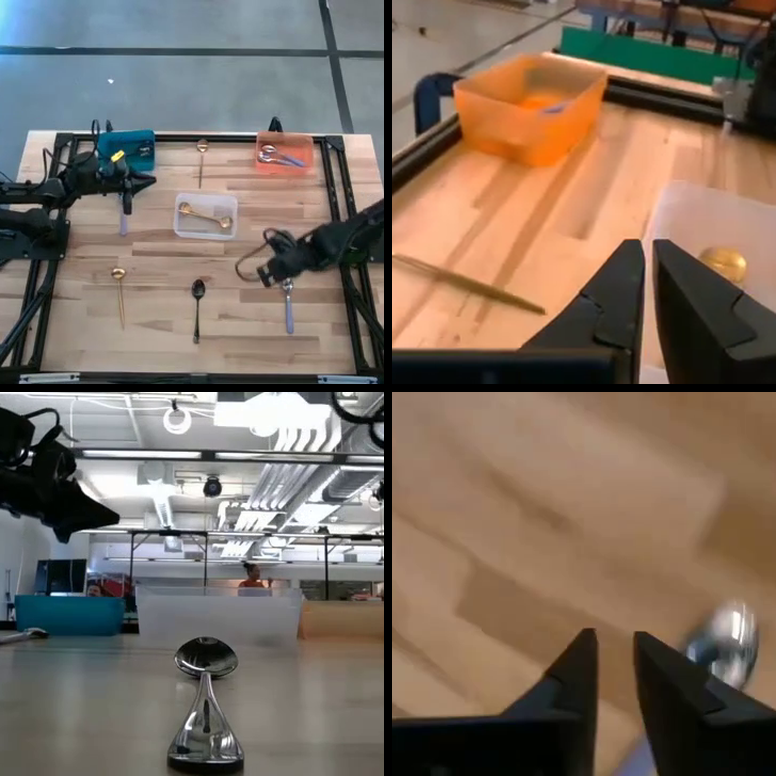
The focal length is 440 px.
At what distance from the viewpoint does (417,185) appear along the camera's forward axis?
1.396ft

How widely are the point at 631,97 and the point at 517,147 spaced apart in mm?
255

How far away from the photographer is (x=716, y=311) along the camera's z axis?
0.067m

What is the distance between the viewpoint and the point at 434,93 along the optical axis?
561mm

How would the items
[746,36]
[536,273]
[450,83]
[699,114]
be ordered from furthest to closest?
[746,36] > [699,114] > [450,83] > [536,273]

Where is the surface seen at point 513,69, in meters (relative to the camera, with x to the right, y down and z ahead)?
(-0.094, -0.165, 0.587)

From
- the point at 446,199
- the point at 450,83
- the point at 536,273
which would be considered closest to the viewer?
the point at 536,273

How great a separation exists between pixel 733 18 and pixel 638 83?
1061mm

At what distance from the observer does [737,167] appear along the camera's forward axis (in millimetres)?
537

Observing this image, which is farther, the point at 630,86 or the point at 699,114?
the point at 630,86

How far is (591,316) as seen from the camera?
0.067 metres

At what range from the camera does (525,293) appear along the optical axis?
0.326m

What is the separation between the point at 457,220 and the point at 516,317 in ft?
0.398

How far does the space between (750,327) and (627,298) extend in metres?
0.020

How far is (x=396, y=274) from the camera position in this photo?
0.328m

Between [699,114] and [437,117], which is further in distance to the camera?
[699,114]

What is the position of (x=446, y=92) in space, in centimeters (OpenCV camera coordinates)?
(-17.3, -12.6, 55.6)

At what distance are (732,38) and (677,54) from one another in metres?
0.226

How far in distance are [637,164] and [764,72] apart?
0.248m

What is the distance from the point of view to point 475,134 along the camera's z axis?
486 millimetres

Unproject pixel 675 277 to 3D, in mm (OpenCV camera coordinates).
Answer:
(17, 16, 82)

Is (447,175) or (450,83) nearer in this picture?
(447,175)

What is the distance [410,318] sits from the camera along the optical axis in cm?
29.6
